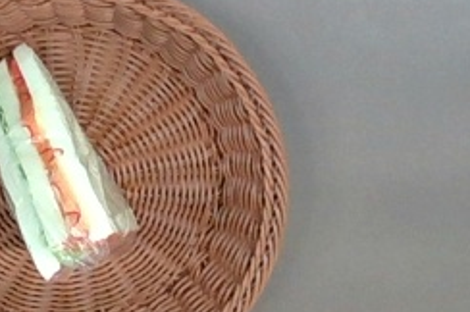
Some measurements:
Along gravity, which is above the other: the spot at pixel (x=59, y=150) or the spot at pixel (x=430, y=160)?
the spot at pixel (x=59, y=150)

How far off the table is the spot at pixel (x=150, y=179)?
1.7 cm

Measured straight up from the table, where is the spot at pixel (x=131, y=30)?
2.7 cm

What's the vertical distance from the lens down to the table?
53.0 cm

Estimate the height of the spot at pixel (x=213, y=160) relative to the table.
1.6 cm

